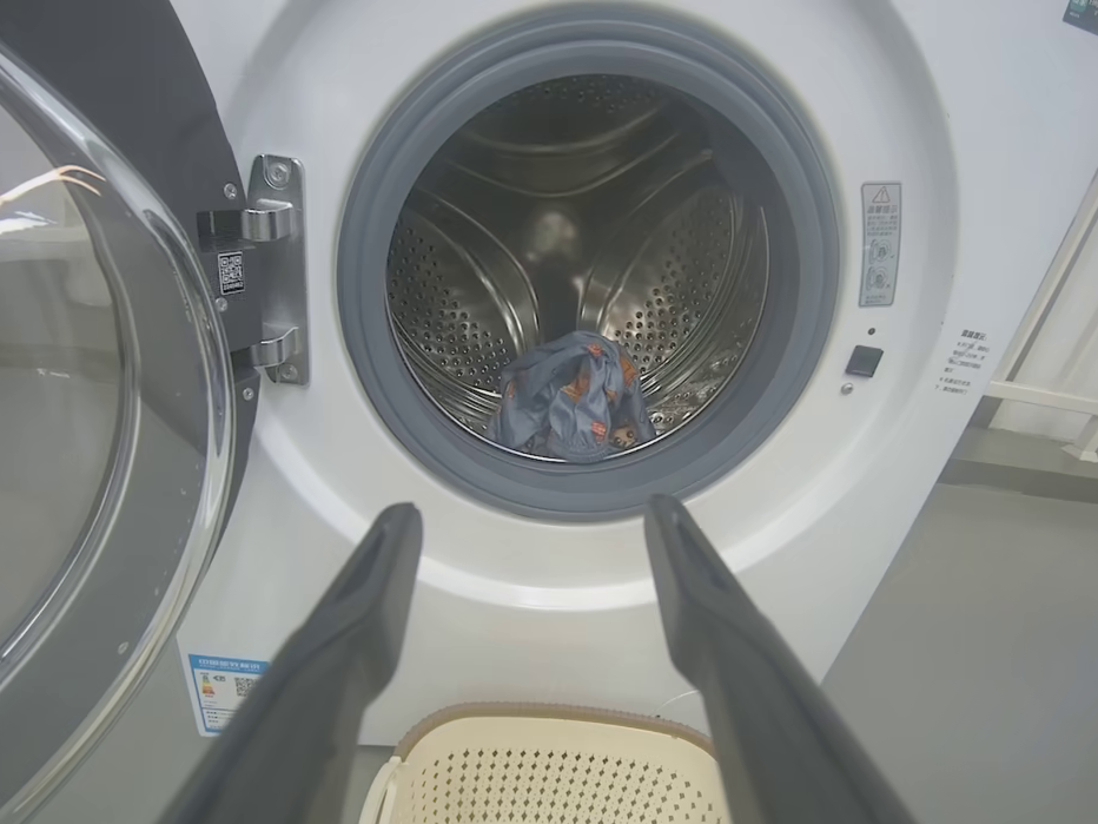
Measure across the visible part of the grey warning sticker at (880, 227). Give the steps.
True size ≈ 7.8 cm
Edges: (878, 306), (882, 183)
Size in pixels = √((882 − 878)² + (306 − 183)²) = 123 px
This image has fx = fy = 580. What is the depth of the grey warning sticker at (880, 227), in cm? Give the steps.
Distance from the camera = focal length × true size ÷ size in pixels = 580 × 7.8 ÷ 123 = 36.8 cm
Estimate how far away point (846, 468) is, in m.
0.430
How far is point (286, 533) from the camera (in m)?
0.405
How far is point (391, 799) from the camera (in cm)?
38.5
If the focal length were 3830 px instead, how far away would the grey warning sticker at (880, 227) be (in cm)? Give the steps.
Distance from the camera = focal length × true size ÷ size in pixels = 3830 × 7.8 ÷ 123 = 242.9 cm
